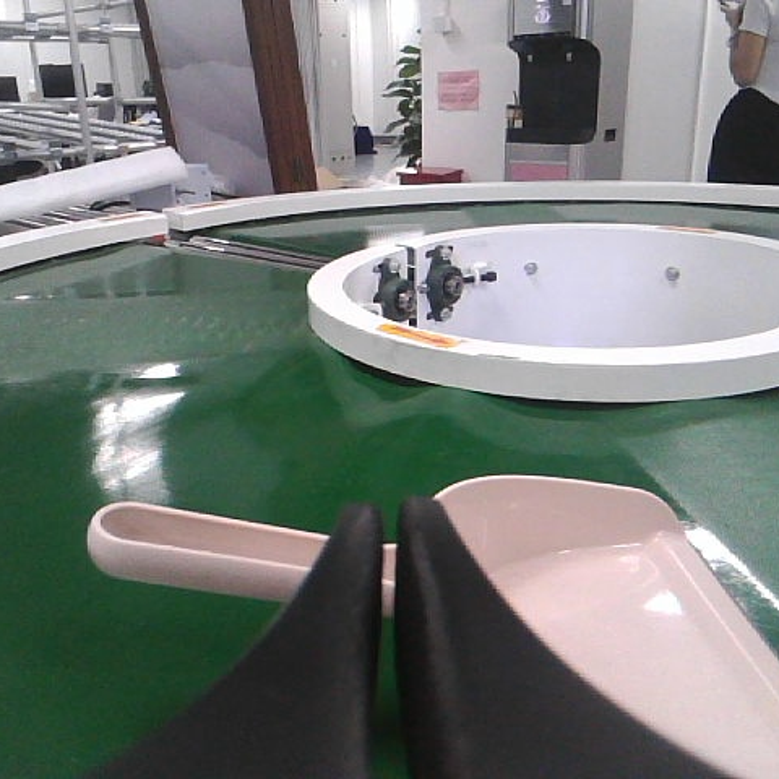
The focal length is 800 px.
Query: Fingertips: closer than 58 centimetres to the dustpan @ [588, 568]?
Result: yep
